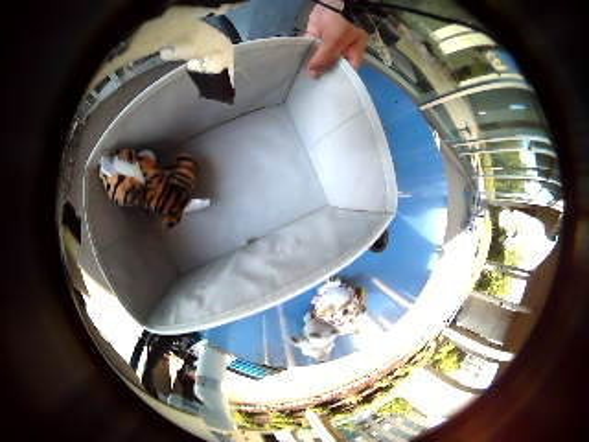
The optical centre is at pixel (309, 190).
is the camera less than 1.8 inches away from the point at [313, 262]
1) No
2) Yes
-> 1
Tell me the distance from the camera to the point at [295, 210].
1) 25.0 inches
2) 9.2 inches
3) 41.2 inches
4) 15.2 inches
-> 2
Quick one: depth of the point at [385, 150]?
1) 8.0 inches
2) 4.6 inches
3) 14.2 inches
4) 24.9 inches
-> 2
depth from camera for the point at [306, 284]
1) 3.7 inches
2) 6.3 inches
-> 1
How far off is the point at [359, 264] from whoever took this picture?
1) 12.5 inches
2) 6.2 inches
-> 1
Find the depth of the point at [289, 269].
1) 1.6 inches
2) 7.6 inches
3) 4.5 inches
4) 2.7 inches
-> 3
